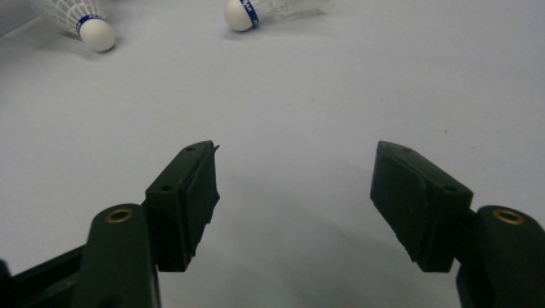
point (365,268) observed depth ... 11.0 centimetres
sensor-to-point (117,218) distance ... 6.7 centimetres
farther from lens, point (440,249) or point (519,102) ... point (519,102)
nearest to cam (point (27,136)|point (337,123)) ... point (337,123)
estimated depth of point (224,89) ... 19.1 centimetres
